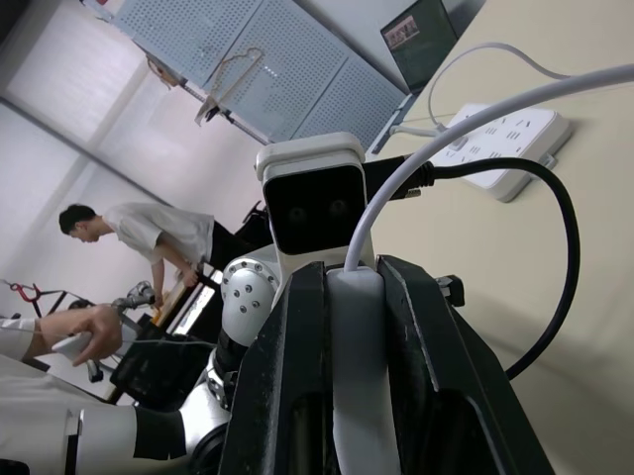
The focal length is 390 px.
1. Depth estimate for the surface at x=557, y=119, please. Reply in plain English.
From the lens, the surface at x=557, y=119 is about 0.33 metres away.
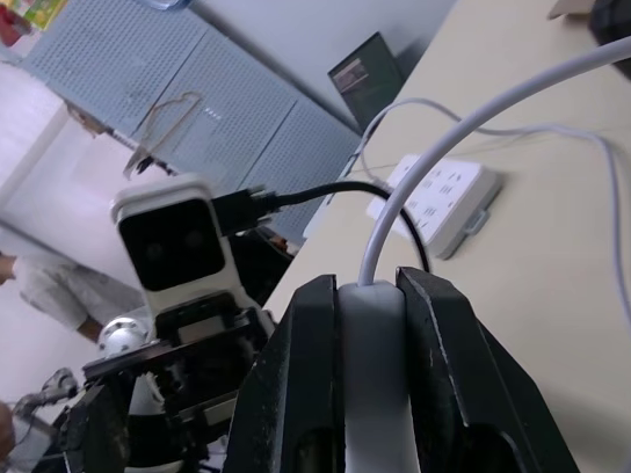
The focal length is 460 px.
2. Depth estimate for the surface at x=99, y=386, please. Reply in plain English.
From the lens, the surface at x=99, y=386 is about 0.16 metres away.
